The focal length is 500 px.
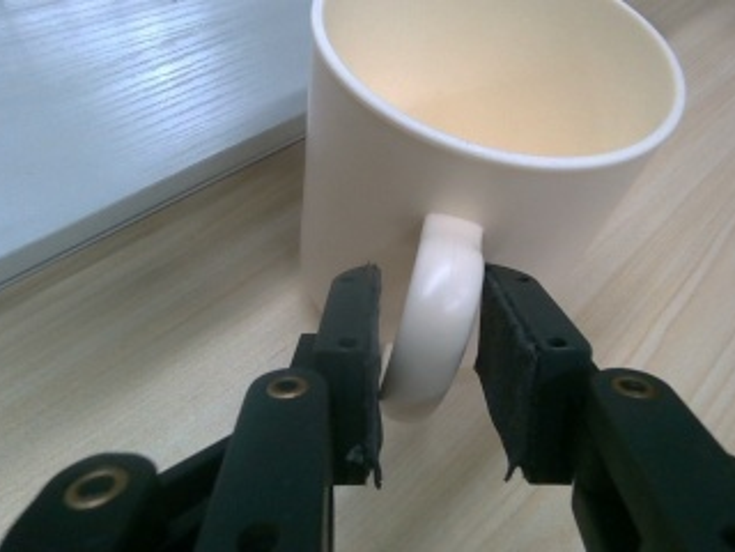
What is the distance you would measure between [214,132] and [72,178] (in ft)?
0.163

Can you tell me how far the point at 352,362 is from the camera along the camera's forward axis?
0.246 feet

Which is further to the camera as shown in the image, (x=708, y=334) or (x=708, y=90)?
(x=708, y=90)

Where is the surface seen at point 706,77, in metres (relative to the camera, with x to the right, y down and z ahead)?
(0.197, -0.116, 0.282)

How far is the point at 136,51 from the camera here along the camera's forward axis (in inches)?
8.11

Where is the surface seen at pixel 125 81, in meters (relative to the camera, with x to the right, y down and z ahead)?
(-0.094, -0.075, 0.195)

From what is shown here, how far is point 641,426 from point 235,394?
11.3 centimetres

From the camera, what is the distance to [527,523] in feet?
0.447

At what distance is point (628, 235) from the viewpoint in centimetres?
20.2

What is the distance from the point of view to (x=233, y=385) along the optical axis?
148 millimetres

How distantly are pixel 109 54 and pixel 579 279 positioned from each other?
20.7cm

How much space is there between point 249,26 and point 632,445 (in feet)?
0.751

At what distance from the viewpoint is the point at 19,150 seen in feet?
0.556

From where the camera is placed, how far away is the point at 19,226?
15.3 centimetres

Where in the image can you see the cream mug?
(492, 150)

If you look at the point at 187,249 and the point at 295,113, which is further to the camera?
the point at 295,113

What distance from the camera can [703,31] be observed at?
314mm

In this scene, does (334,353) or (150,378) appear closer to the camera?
(334,353)
